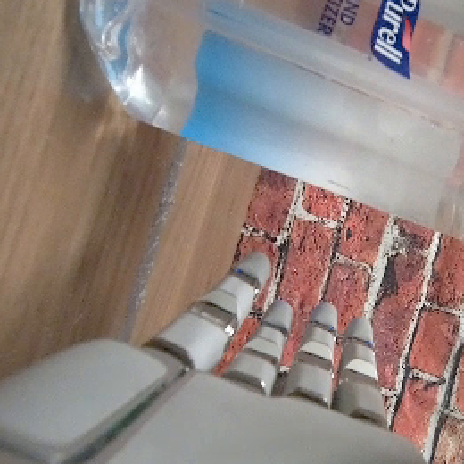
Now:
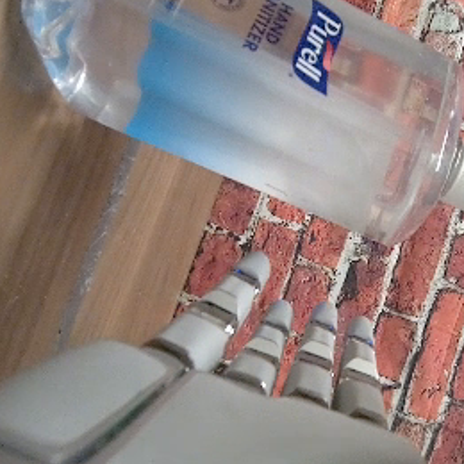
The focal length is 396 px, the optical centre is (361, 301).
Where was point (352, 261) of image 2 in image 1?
[390, 256]
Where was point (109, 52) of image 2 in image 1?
[165, 50]
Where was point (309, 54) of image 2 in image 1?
[387, 34]
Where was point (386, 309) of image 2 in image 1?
[426, 304]
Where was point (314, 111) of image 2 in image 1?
[394, 97]
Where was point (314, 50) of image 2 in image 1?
[392, 29]
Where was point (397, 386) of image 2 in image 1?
[441, 382]
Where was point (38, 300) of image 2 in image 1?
[98, 318]
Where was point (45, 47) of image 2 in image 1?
[104, 49]
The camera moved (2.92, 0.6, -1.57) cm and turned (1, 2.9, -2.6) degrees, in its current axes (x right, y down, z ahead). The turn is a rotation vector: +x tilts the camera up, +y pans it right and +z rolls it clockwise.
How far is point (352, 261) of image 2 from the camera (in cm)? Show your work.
In image 1: (390, 256)
Lens distortion: small
Without the rotation = (390, 256) rotated by (-1, -2.9, 2.6) degrees = (372, 264)
Parallax in x = 372 - 352 = 20 px
Pixels from centre = 372 - 361 = 11 px
Depth = (focal length * move right - pixels from centre * move ahead) / parallax = (396 * 2.92 - 11 * (-1.57)) / 20 = (1156.32 - (-17.27)) / 20 = 1173.59 / 20 = 58.7 cm
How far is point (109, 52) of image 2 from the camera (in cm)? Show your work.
In image 1: (165, 50)
Lens distortion: small, but non-square pixels can throw off triangulation
Estimated depth: about 16.5 cm
